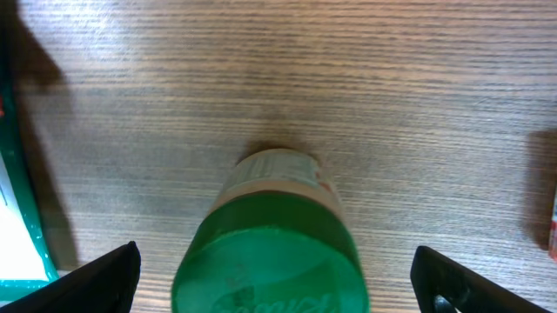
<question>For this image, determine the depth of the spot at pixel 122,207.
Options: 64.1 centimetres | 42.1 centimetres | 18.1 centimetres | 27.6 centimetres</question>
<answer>18.1 centimetres</answer>
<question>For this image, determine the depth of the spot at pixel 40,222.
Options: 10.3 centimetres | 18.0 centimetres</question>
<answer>18.0 centimetres</answer>
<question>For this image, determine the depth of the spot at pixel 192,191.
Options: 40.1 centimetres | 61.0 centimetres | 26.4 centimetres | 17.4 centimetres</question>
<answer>17.4 centimetres</answer>
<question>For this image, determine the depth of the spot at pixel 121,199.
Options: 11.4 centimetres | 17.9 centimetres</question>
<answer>17.9 centimetres</answer>
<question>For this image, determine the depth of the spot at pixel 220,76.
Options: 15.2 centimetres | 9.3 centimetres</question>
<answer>15.2 centimetres</answer>
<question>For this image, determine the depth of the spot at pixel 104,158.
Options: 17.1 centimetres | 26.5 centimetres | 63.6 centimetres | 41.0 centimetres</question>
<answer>17.1 centimetres</answer>
